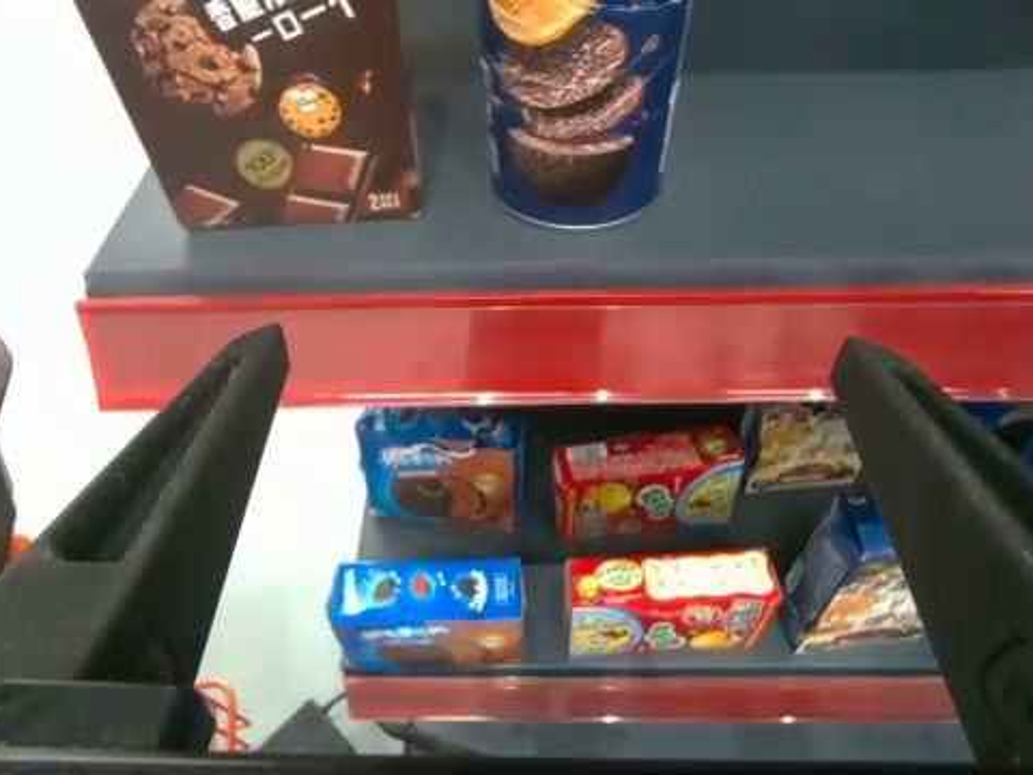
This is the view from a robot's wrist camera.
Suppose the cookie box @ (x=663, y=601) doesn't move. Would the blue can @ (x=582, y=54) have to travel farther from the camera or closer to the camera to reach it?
farther
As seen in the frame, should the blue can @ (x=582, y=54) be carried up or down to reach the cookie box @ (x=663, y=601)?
down
